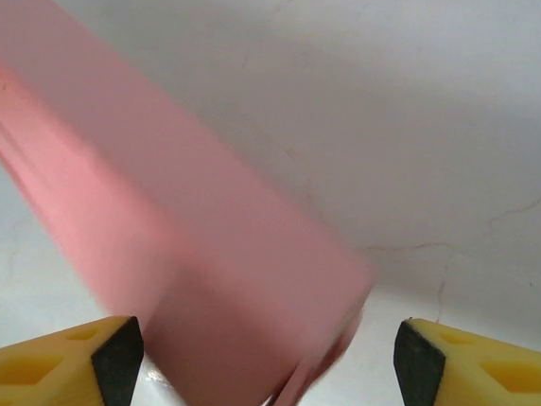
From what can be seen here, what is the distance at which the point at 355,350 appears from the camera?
0.174 m

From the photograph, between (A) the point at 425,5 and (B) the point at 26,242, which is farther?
(B) the point at 26,242

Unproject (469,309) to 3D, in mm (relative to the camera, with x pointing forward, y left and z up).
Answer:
(164, -87, -47)

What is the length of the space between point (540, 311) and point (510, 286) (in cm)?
1.4

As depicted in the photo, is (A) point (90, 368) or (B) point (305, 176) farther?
(B) point (305, 176)

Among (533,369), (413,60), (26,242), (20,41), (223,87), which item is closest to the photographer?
(533,369)

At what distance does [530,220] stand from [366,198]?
7.0 cm

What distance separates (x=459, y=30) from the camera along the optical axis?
0.183 m

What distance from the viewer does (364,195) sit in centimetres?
18.3

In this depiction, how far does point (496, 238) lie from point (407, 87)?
0.082m

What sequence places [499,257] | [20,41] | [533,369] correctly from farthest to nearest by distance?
[499,257] > [20,41] > [533,369]

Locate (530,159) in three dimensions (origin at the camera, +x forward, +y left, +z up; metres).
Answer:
(0.166, -0.116, 0.019)

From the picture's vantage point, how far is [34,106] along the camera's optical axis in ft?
0.369

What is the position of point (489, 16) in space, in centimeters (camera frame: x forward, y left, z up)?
(18.0, -10.6, 9.0)

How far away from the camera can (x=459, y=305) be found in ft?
0.541

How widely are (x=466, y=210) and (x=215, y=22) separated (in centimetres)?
17.5

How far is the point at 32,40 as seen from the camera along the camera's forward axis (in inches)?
4.78

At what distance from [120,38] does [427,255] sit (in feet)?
0.745

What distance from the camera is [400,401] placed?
0.165 m

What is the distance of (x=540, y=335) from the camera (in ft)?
0.509

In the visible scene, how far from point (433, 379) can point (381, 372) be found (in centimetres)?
10.4

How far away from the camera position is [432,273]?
0.170 metres

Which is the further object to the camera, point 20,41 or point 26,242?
point 26,242
